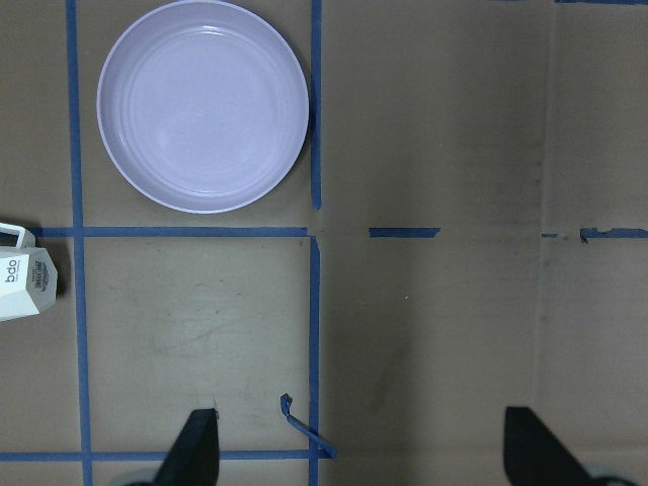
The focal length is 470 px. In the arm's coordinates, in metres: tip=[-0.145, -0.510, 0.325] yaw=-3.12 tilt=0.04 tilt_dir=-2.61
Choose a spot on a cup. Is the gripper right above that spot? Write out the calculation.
Cup: at (27, 270)
Where the gripper would land: (326, 273)
Offset right in the picture ≈ -0.273 m
Offset up in the picture ≈ 0.016 m
Picture right, in the arm's axes = (cos(yaw), sin(yaw)) = (cos(-3.12), sin(-3.12)) = (-1.000, -0.022)
Picture up, in the arm's axes = (-sin(yaw), cos(yaw)) = (0.022, -1.000)
Move = offset right × picture right + offset up × picture up = -0.273 × (-1.000, -0.022) + 0.016 × (0.022, -1.000) = (0.273, -0.010) m
New position = tip + move = (-0.145, -0.510) + (0.273, -0.010) = (0.128, -0.520) m
Distance to move = √(0.273² + (-0.010)²) = 0.273 m
Lined up (within 0.02 m)? 0.273 ≥ 0.02, so no
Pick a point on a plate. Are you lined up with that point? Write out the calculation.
Plate: at (204, 93)
Where the gripper would land: (326, 273)
Offset right in the picture ≈ -0.119 m
Offset up in the picture ≈ 0.184 m
Picture right, in the arm's axes = (cos(yaw), sin(yaw)) = (cos(-3.12), sin(-3.12)) = (-1.000, -0.022)
Picture up, in the arm's axes = (-sin(yaw), cos(yaw)) = (0.022, -1.000)
Move = offset right × picture right + offset up × picture up = -0.119 × (-1.000, -0.022) + 0.184 × (0.022, -1.000) = (0.123, -0.181) m
New position = tip + move = (-0.145, -0.510) + (0.123, -0.181) = (-0.022, -0.691) m
Distance to move = √(0.123² + (-0.181)²) = 0.219 m
Lined up (within 0.02 m)? 0.219 ≥ 0.02, so no
